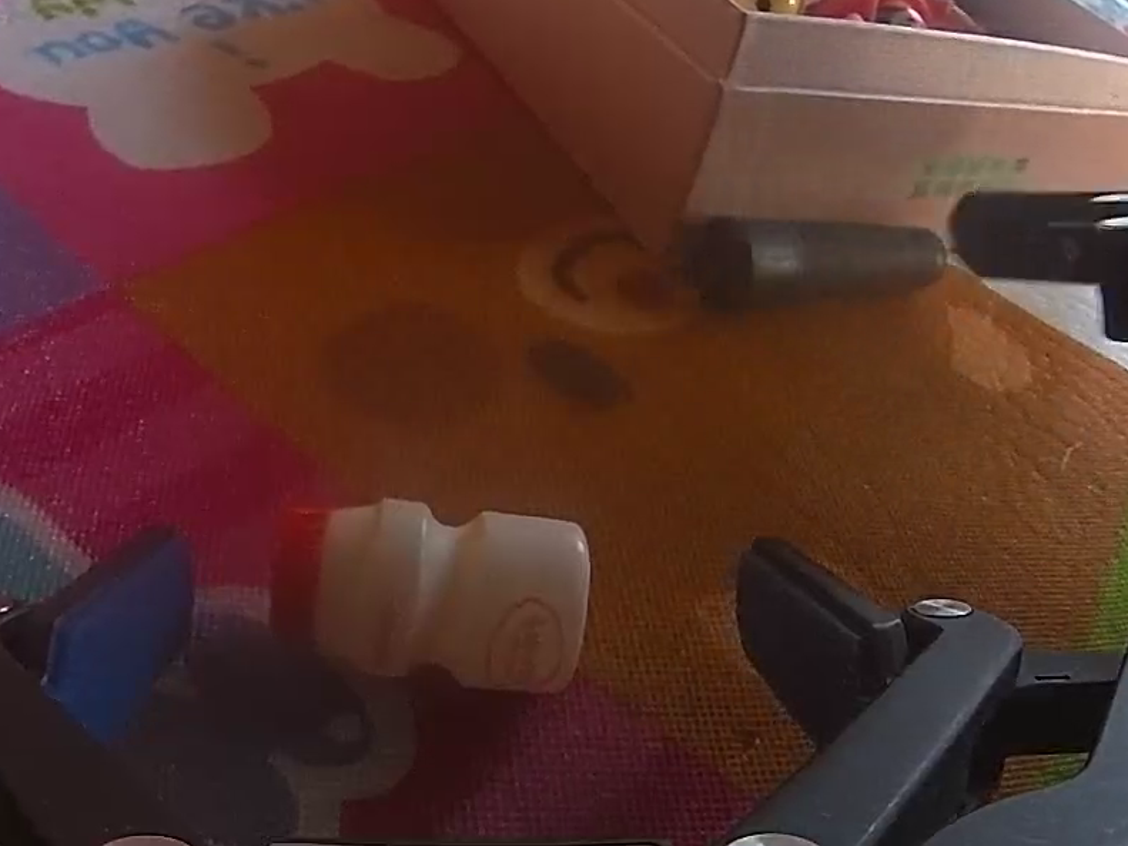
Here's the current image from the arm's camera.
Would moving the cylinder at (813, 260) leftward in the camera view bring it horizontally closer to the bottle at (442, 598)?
Yes
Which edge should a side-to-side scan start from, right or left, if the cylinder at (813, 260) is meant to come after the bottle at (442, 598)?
Left
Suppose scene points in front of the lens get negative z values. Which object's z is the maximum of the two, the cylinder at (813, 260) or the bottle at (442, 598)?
The bottle
